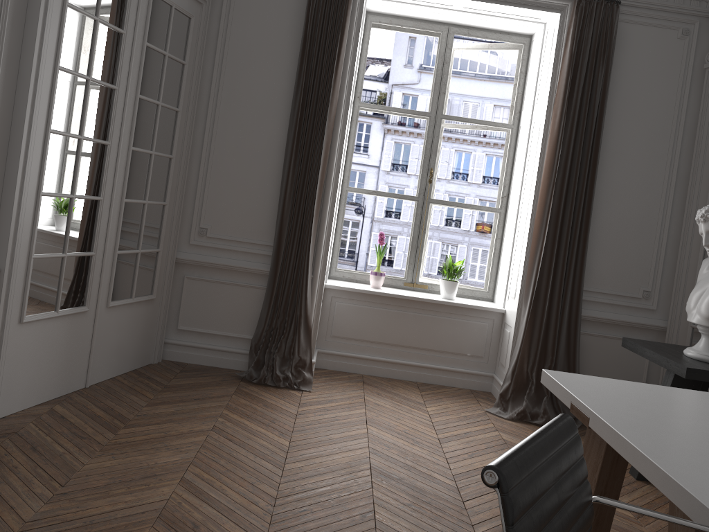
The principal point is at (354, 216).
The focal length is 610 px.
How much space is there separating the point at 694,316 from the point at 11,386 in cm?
379

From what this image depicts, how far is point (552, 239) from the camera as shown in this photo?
449 cm

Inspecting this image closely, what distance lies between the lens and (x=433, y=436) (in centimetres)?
380

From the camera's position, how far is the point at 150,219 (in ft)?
13.8

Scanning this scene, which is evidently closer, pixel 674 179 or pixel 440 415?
pixel 440 415

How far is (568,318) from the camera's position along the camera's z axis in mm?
4551

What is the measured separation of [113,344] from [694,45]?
4694 millimetres

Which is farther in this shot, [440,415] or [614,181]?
[614,181]

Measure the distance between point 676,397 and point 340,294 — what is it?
286cm

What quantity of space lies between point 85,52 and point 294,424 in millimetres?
2438

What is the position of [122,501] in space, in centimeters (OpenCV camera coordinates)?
(-95, 117, 251)

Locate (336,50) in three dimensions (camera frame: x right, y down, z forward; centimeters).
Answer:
(-13, -123, 452)

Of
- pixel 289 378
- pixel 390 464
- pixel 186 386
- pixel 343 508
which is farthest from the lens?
pixel 289 378

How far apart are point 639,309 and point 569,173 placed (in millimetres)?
1183

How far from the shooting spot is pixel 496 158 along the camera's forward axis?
810 centimetres

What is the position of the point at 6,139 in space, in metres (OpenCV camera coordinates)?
(-1.71, -0.38, 3.01)

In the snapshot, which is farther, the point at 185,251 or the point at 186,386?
the point at 185,251

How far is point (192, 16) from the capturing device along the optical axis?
4.31m

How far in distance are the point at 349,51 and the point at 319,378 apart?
2.48 m

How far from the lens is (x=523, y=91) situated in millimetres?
5300

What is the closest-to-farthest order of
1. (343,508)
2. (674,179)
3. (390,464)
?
(343,508)
(390,464)
(674,179)

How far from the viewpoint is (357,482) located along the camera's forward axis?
300 cm

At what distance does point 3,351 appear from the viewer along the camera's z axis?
3.07 m
